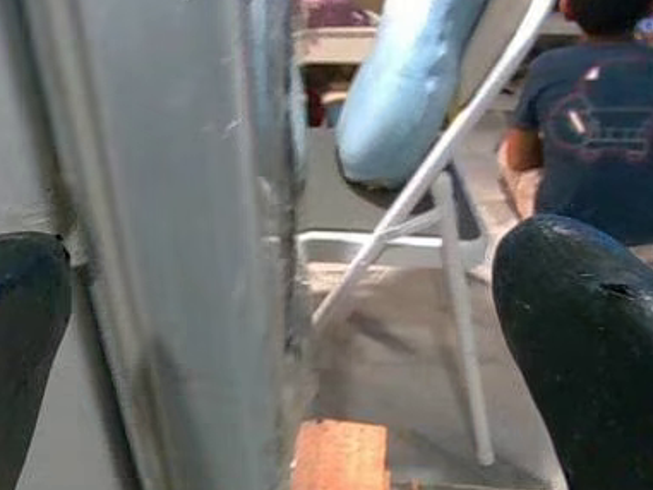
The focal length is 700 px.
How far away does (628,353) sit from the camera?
75 millimetres

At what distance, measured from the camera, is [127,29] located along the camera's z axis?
4.27 inches

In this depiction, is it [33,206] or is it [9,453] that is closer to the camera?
[9,453]

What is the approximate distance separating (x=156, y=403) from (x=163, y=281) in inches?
1.29

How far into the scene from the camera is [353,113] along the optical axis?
990 mm

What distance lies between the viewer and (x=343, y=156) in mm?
988

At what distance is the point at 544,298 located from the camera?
9.1cm

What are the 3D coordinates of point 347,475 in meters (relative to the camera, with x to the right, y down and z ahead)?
(0.023, 0.281, 0.865)

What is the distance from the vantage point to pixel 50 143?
11.9cm

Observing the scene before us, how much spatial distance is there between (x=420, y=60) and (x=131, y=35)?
844mm

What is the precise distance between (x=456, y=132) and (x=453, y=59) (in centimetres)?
11.3

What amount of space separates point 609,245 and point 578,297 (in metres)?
0.013

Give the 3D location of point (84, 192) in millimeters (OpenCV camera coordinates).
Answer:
(-43, -9, 120)

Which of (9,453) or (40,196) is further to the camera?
(40,196)

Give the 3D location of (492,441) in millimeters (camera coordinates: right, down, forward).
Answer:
(243, 290, 1075)

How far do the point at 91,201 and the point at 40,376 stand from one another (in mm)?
41

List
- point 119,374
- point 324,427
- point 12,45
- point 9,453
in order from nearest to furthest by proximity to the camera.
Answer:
point 9,453 < point 12,45 < point 119,374 < point 324,427

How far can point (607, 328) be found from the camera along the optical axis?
0.255 ft

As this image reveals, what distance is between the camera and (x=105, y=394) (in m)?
0.163

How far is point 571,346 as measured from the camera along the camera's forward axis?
0.278 feet

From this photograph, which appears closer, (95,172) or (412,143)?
(95,172)

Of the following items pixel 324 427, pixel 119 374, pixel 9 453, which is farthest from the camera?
pixel 324 427
